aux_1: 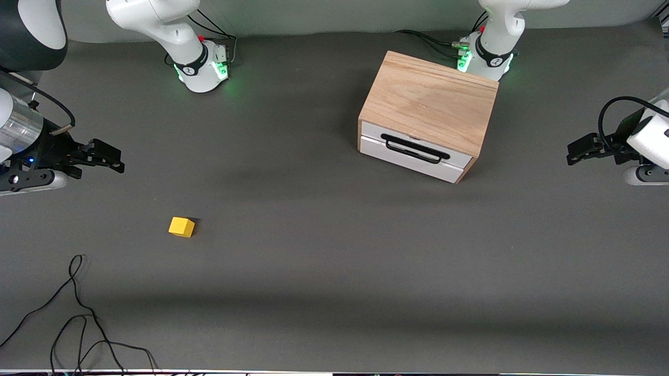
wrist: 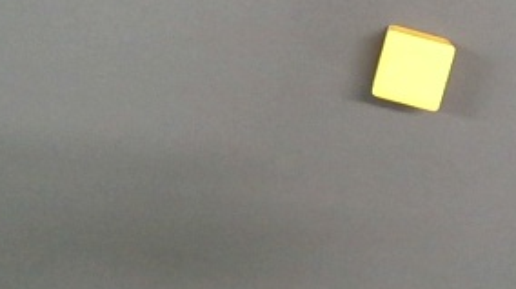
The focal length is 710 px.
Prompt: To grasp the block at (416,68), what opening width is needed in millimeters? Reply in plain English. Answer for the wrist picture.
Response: Width-wise, the block at (416,68) comes in at 53 millimetres.

